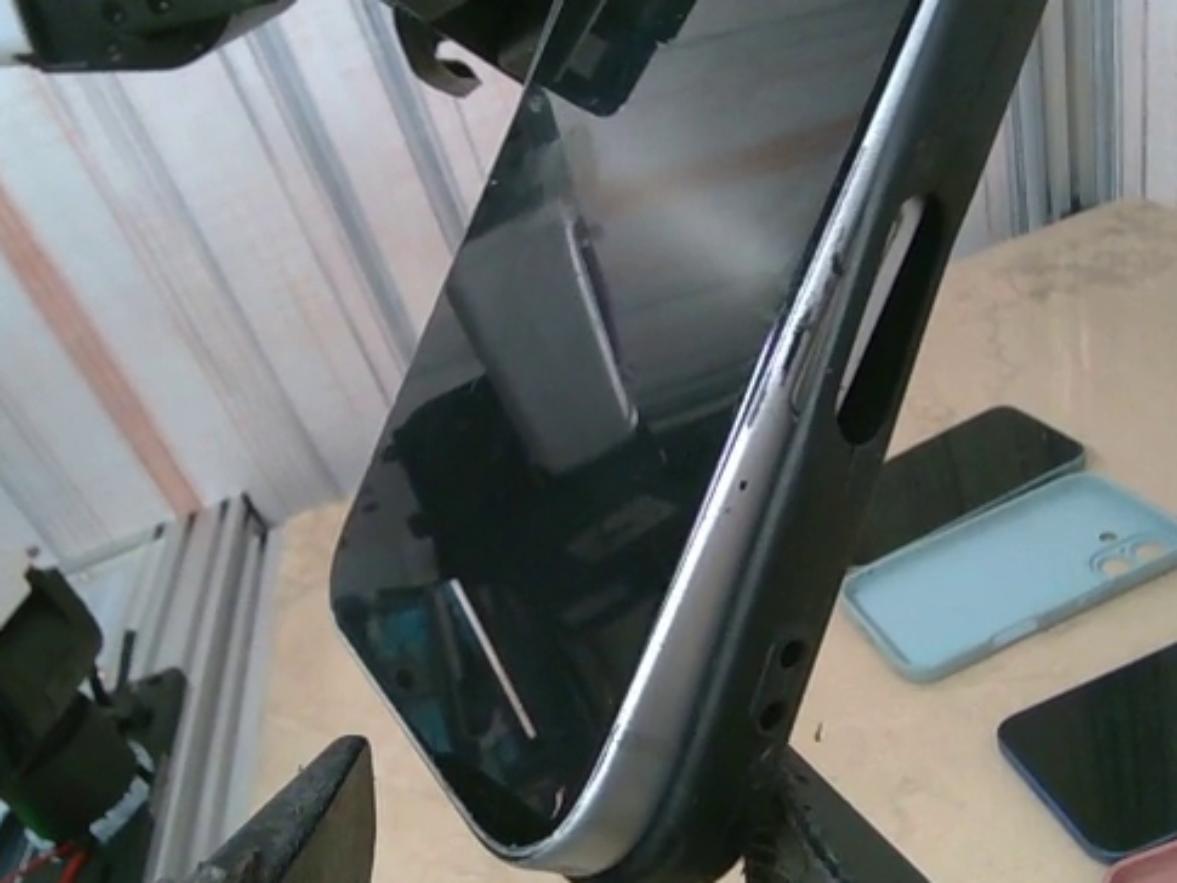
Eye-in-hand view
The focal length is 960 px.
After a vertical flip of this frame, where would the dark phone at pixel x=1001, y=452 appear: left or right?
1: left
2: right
2
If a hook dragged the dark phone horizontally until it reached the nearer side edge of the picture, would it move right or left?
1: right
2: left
1
